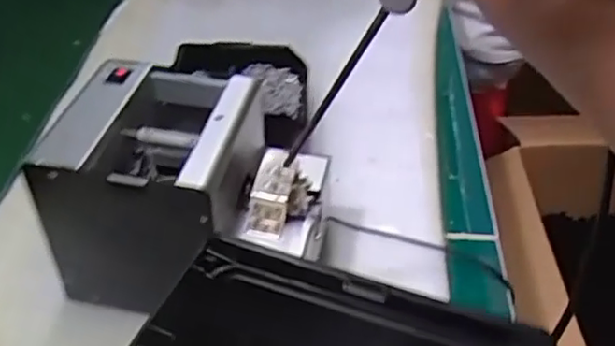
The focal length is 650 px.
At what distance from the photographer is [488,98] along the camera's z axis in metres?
1.29

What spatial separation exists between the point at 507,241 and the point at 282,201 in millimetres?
676

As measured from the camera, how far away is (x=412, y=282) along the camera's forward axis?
53.6 centimetres

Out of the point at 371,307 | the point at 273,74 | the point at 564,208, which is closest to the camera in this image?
the point at 371,307

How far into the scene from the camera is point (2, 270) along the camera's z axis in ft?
1.66

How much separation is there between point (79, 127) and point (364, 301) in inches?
10.62

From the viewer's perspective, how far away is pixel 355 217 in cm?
57.1

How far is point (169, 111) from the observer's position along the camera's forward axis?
50.1cm

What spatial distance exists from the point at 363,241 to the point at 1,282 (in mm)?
288

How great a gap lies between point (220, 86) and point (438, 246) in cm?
22.1

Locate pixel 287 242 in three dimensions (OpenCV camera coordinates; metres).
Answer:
(-0.014, 0.049, 0.458)

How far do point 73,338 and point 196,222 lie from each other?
0.486 ft

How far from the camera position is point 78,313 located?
48.1 cm

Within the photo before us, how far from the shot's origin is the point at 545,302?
0.99 m

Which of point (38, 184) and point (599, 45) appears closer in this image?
point (599, 45)

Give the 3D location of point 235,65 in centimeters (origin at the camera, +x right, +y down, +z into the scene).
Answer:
(-7.4, -11.0, 66.9)

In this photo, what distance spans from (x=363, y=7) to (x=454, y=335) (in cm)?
62.1

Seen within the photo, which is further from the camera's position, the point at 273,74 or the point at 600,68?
the point at 273,74

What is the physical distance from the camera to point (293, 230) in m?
0.46

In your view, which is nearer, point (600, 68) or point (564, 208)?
point (600, 68)

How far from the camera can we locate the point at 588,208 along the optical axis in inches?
49.04

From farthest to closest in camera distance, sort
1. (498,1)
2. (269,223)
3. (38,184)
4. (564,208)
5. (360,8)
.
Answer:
(564,208)
(360,8)
(269,223)
(38,184)
(498,1)

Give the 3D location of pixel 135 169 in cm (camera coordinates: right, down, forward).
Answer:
(-13.0, -0.2, 48.8)
